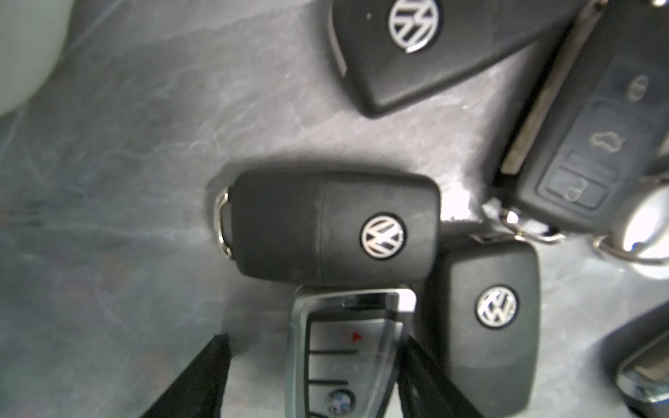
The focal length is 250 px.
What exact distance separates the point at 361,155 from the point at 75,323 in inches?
4.77

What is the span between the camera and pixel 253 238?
7.1 cm

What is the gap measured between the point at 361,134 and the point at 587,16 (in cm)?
6.6

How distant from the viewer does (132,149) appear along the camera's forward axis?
0.08 meters

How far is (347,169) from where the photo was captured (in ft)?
0.28

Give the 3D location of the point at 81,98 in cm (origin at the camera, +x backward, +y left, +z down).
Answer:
(-7.2, 8.1, -3.3)

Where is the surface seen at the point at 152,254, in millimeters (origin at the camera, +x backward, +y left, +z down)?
(-84, 66, 15)

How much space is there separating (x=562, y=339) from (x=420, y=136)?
0.10 metres

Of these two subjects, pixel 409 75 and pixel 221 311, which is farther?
pixel 221 311

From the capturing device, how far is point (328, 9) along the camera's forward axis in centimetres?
7.5

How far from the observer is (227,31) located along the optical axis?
0.07 metres

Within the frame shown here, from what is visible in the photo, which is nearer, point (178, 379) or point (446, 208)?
point (178, 379)

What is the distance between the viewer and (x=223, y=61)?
0.07 m

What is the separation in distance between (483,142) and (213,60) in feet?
0.30

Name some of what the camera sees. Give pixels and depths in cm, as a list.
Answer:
- car key (343, 358): 7.8 cm
- black VW fob (333, 229): 7.2 cm

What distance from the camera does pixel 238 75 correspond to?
0.08 metres

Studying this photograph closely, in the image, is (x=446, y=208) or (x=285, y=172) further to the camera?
(x=446, y=208)

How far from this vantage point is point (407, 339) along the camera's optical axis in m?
0.08
